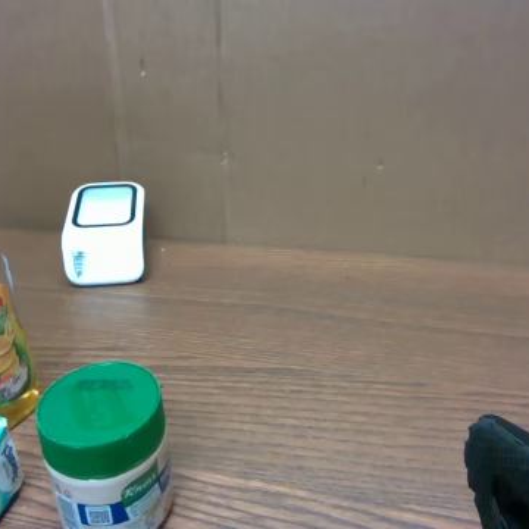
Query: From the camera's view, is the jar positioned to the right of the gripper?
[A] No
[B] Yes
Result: [A]
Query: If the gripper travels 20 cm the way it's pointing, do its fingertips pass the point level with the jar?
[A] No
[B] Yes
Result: [B]
